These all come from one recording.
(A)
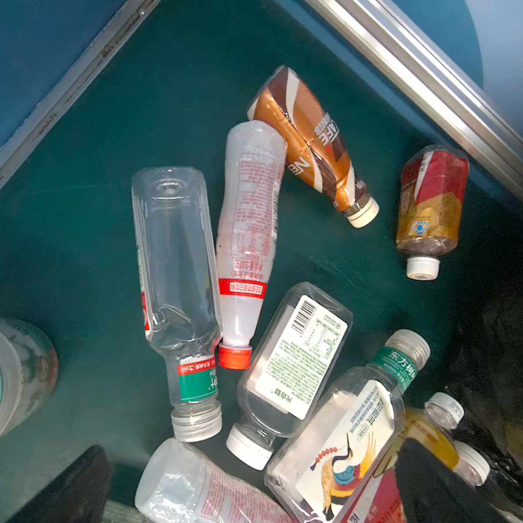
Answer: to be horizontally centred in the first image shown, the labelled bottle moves right.
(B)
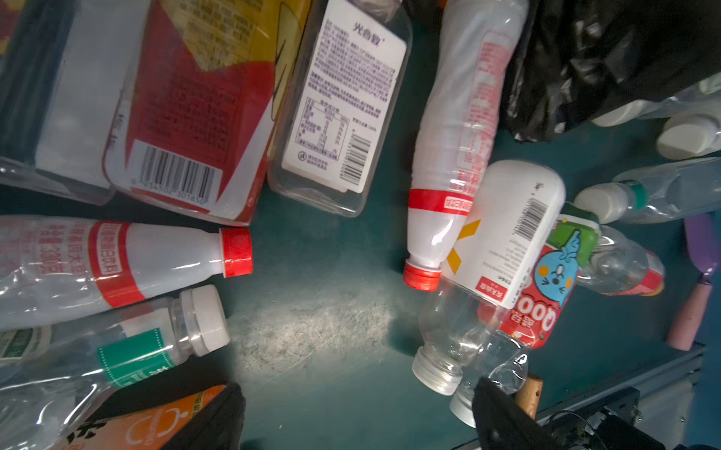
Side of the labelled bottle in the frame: right.
